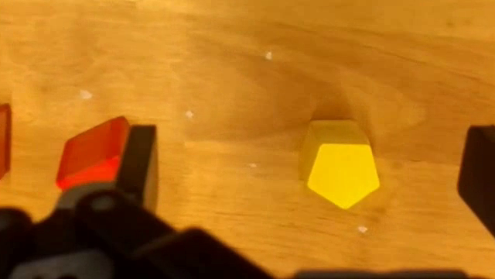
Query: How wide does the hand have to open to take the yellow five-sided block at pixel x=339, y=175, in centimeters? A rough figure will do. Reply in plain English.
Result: For the yellow five-sided block at pixel x=339, y=175, the width is 4 cm.
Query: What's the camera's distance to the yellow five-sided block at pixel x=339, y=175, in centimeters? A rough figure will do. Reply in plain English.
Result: From the viewpoint of this photo, the yellow five-sided block at pixel x=339, y=175 is 31 cm away.
